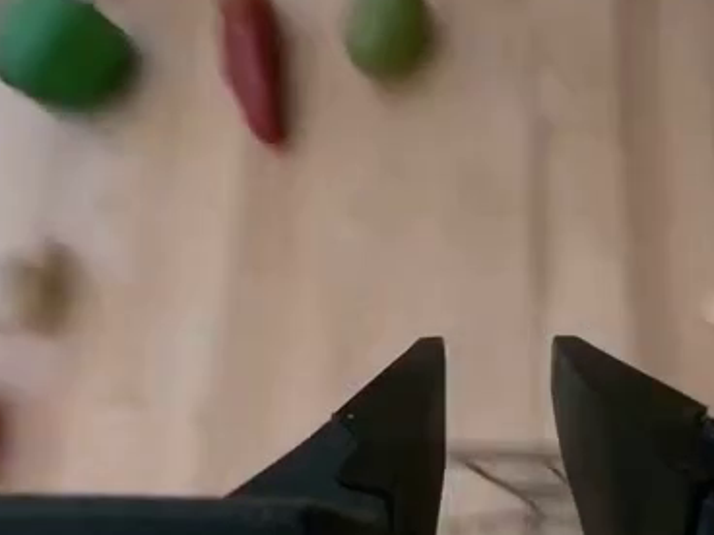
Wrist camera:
In the wrist camera frame, the gripper points at the green lime-looking fruit located at 389,16 by going up.
The axial distance from the jaws to the green lime-looking fruit located at 389,16 is 29 cm.
Measured against the claw, the green lime-looking fruit located at 389,16 lies left.
